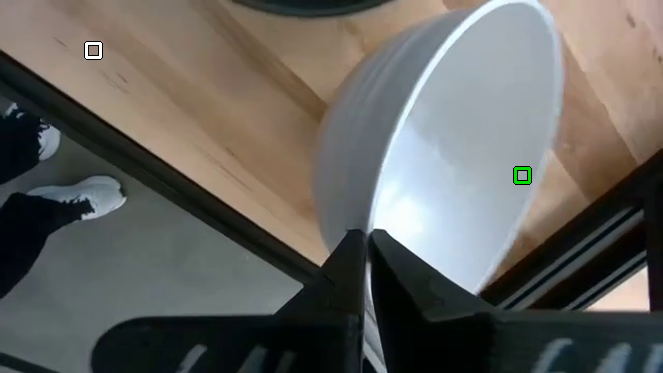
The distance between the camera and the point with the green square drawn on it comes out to 6.6 inches.
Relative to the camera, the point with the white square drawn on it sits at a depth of 7.0 inches.
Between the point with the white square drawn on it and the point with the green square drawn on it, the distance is 9.2 inches.
